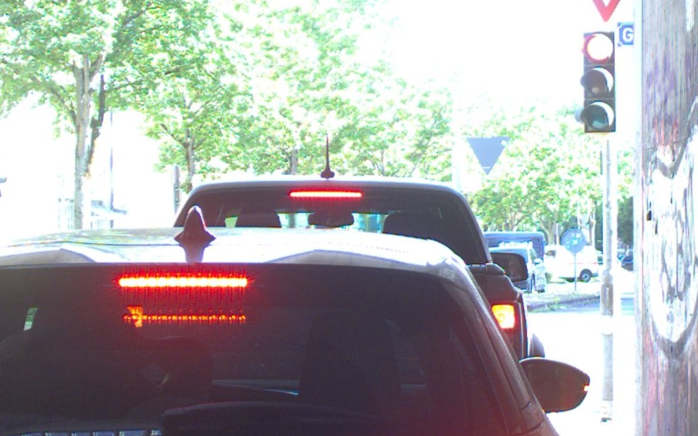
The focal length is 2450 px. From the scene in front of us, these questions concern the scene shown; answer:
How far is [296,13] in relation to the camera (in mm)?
68345

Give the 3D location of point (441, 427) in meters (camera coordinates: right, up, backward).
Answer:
(0.17, -0.38, -4.48)

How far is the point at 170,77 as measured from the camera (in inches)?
2366

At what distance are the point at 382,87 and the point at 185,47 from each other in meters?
17.8

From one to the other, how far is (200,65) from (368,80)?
16.8 metres

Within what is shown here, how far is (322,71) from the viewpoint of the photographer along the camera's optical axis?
69.5m

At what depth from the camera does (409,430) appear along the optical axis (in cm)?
453

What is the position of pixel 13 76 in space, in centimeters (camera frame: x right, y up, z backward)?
(-820, 343, -6031)

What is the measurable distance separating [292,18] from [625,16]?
5020cm

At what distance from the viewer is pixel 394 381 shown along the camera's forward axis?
15.0 feet

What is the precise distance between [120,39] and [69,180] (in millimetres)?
23415

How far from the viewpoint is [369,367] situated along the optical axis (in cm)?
466

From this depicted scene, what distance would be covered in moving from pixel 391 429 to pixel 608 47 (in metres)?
15.2

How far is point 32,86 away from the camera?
201 ft

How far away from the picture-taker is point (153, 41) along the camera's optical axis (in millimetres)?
56940

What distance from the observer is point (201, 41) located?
60.3 m

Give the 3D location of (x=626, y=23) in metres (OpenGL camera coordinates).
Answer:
(2.22, 1.55, -19.62)

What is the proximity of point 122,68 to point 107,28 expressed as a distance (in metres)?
3.84
